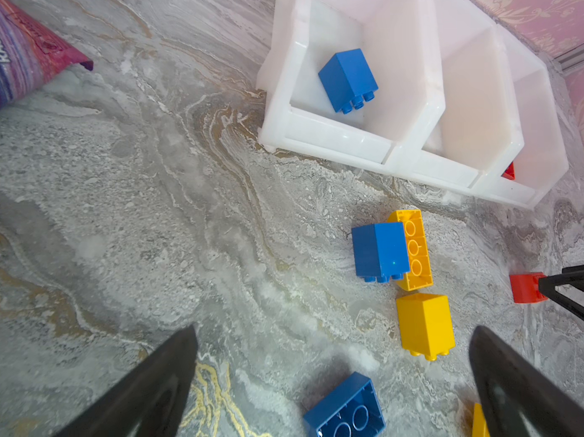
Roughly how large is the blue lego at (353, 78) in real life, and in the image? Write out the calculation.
Actual size ~ 4.3 cm
Edges: (326, 91), (370, 70)
Apparent size = sqrt((370 - 326)**2 + (91 - 70)**2) = 49 px
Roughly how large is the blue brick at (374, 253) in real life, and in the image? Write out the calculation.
Actual size ~ 4.3 cm
Edges: (354, 256), (406, 250)
Apparent size = sqrt((406 - 354)**2 + (256 - 250)**2) = 52 px
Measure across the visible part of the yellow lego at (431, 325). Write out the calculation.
Actual size ~ 4.3 cm
Edges: (400, 330), (451, 323)
Apparent size = sqrt((451 - 400)**2 + (330 - 323)**2) = 51 px
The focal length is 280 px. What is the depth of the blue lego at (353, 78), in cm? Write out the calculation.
Depth = focal length * actual size / apparent size = 280 * 4.3 / 49 = 24.6 cm
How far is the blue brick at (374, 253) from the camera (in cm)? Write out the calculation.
Depth = focal length * actual size / apparent size = 280 * 4.3 / 52 = 23.2 cm
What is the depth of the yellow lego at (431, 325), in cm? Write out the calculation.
Depth = focal length * actual size / apparent size = 280 * 4.3 / 51 = 23.6 cm
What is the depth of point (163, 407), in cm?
8.1
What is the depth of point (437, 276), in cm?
29.1
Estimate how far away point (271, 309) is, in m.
0.196
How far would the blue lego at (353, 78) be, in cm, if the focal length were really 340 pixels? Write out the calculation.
Depth = focal length * actual size / apparent size = 340 * 4.3 / 49 = 29.8 cm
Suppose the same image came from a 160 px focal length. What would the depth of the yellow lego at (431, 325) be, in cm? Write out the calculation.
Depth = focal length * actual size / apparent size = 160 * 4.3 / 51 = 13.5 cm
